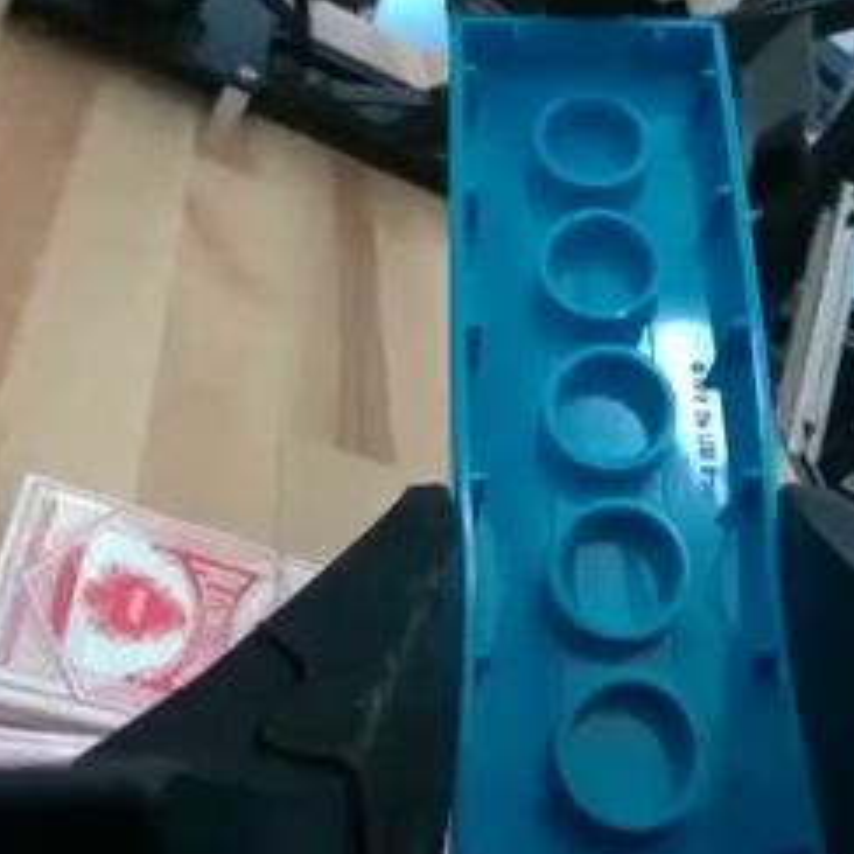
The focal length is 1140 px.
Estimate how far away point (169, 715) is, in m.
0.064
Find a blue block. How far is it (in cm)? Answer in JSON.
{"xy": [638, 831], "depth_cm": 9.3}
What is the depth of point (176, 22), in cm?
51.3
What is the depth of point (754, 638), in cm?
10.3
